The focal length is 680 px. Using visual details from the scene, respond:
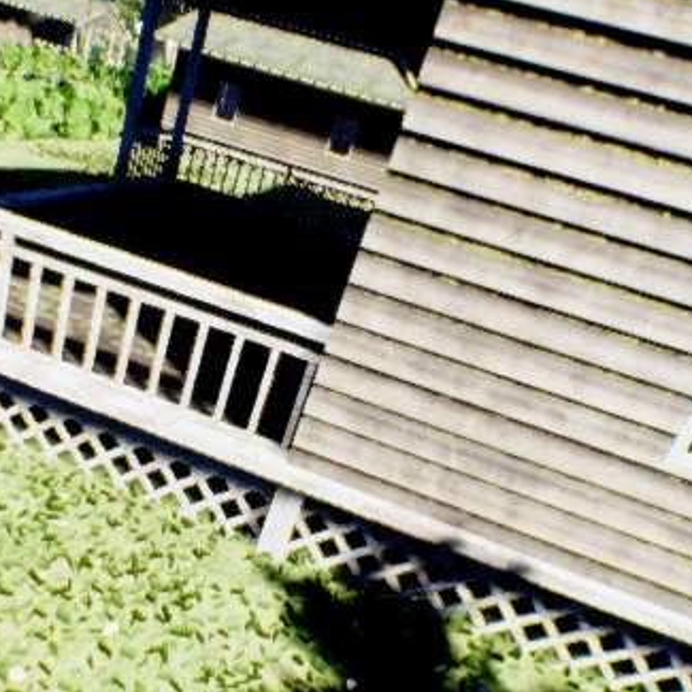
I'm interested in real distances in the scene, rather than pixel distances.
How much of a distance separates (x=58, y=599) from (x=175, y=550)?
969 millimetres

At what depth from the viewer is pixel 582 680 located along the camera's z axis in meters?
4.91

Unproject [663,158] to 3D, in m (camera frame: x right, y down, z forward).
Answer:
(1.59, -0.95, 3.95)

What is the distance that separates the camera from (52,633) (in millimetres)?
3541

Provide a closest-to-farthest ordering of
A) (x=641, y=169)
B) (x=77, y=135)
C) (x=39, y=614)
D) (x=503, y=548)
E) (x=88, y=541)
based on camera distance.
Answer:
(x=39, y=614)
(x=641, y=169)
(x=88, y=541)
(x=503, y=548)
(x=77, y=135)

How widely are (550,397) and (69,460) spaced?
3551 millimetres

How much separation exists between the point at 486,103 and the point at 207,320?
2104 millimetres

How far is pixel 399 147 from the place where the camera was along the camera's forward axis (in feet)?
13.3

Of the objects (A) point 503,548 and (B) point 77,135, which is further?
(B) point 77,135

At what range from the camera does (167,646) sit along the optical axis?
380cm

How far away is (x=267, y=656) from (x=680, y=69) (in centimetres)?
386

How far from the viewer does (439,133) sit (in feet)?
13.2

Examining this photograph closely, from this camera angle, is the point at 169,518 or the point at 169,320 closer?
the point at 169,320

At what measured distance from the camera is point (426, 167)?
13.4 feet

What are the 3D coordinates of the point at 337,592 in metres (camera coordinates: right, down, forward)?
(-0.09, 1.75, 4.76)

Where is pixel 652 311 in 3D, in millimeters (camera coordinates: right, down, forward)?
(1647, -167, 4168)

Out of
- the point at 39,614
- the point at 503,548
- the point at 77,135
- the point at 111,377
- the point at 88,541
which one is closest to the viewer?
the point at 39,614

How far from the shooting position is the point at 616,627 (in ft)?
15.8

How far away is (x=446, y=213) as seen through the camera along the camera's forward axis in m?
4.14

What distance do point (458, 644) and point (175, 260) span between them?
6013 mm

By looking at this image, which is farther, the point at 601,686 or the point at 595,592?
the point at 601,686

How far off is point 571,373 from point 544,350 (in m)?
0.21

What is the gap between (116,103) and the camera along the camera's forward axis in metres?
28.0
